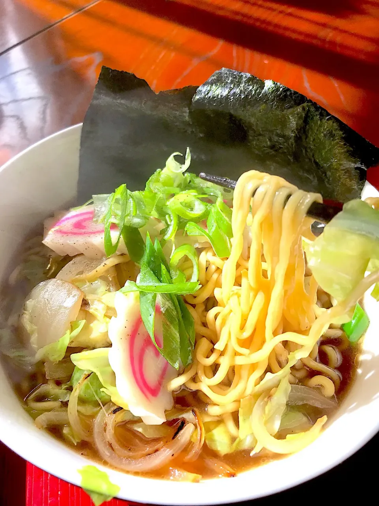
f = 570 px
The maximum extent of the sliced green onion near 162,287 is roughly 3.5 cm.
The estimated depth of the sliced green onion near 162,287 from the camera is 25.8 cm.
